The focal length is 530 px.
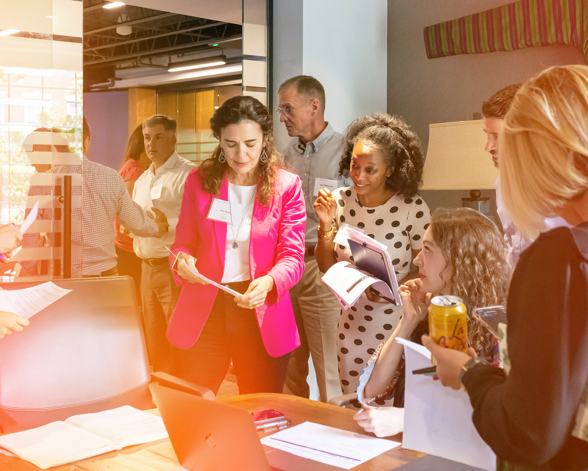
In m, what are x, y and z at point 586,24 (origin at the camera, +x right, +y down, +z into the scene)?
(1.39, -1.00, 2.50)

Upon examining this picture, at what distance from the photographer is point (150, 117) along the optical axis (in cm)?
292

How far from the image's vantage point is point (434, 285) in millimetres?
1617

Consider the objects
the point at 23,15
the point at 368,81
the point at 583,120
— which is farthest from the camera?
the point at 368,81

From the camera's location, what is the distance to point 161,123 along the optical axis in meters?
2.95

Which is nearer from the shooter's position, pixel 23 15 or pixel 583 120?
pixel 583 120

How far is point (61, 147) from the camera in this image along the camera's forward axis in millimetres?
2451

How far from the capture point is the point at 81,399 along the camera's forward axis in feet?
5.41

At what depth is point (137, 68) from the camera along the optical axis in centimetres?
288

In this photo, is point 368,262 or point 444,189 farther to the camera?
point 444,189

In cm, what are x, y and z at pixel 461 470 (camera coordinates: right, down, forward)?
(32, 45, 102)

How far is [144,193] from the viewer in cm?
292

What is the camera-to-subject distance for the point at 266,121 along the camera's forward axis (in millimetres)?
2088

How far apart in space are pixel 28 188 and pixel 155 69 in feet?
3.32

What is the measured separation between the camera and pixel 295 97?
2863 mm

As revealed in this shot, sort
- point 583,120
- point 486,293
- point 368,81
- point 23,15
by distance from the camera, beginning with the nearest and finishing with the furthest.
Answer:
point 583,120
point 486,293
point 23,15
point 368,81

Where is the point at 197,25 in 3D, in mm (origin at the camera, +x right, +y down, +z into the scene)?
(-565, -1224, 3080)

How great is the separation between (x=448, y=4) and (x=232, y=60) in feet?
4.46

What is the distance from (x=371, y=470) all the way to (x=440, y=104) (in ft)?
8.78

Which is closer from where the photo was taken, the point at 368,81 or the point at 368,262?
the point at 368,262

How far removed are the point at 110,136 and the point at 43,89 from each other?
43cm

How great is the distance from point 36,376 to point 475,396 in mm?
1327

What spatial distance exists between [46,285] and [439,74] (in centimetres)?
261
